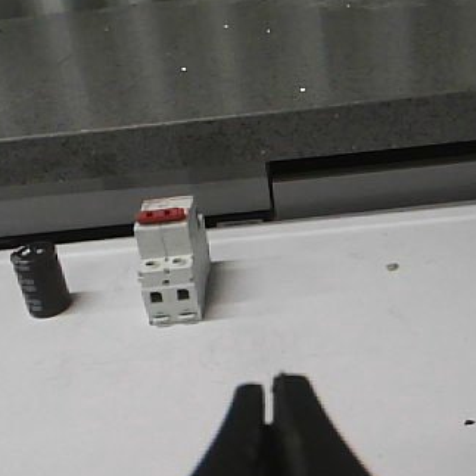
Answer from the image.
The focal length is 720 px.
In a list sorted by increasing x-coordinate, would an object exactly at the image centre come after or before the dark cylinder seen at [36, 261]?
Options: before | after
after
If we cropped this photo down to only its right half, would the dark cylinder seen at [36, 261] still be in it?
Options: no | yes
no
